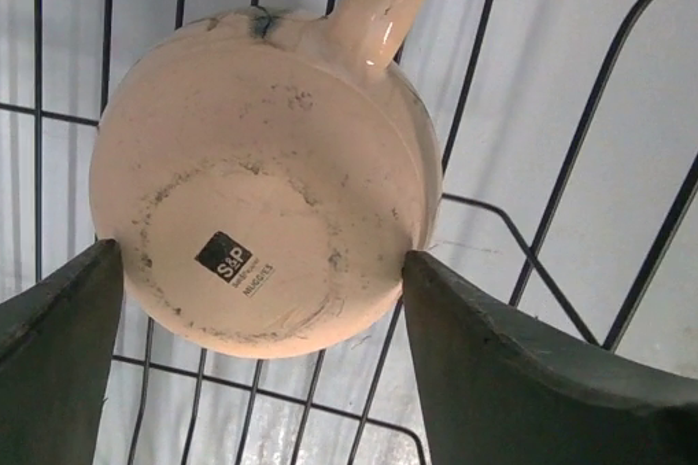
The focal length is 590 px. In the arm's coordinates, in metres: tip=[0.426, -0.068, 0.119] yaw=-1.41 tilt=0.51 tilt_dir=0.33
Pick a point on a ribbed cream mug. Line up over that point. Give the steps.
Ribbed cream mug: pixel (266, 173)
Where the gripper would land: (269, 263)
Gap right in the picture ≈ 0.001 m
Gap up in the picture ≈ 0.027 m
Picture right, in the arm's axes = (cos(yaw), sin(yaw)) = (cos(-1.41), sin(-1.41)) = (0.160, -0.987)
Picture up, in the arm's axes = (-sin(yaw), cos(yaw)) = (0.987, 0.160)
Move = gap right × picture right + gap up × picture up = 0.001 × (0.160, -0.987) + 0.027 × (0.987, 0.160) = (0.027, 0.003) m
Target = tip + move = (0.426, -0.068) + (0.027, 0.003) = (0.453, -0.065) m
Length of the move = √(0.027² + 0.003²) = 0.027 m
Lined up before moving (within 0.02 m)? 0.027 ≥ 0.02, so no
